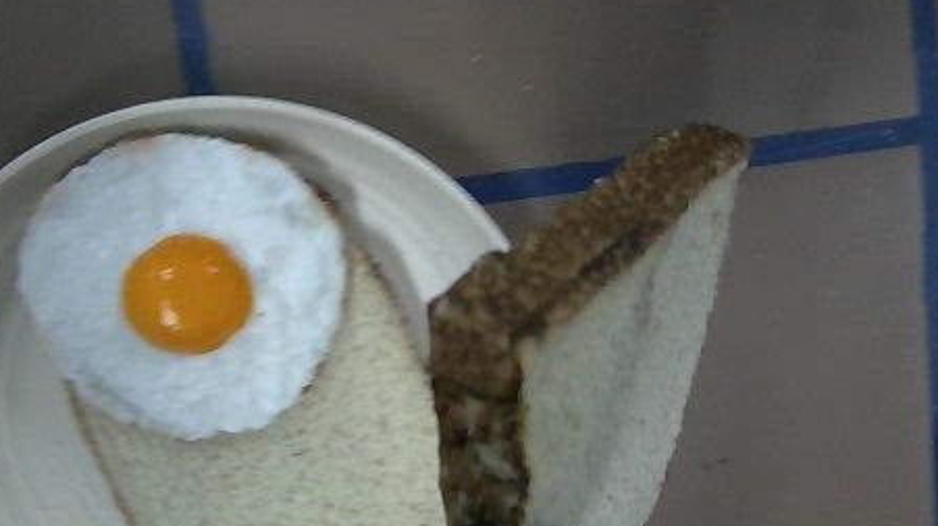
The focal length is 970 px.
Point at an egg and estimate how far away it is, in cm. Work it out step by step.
Pixel: (181, 263)
Endpoints: (25, 230), (332, 332)
Apparent span = √((332 − 25)² + (332 − 230)²) = 324 px
True span ≈ 9.2 cm
Distance from the camera = focal length × true span / apparent span = 970 × 9.2 / 324 = 27.5 cm
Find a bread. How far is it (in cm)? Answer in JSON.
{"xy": [566, 339], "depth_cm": 15.6}
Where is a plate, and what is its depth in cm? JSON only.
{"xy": [11, 522], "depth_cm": 29.9}
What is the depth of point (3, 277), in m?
0.28
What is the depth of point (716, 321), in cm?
33.5
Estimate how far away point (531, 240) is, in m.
0.17
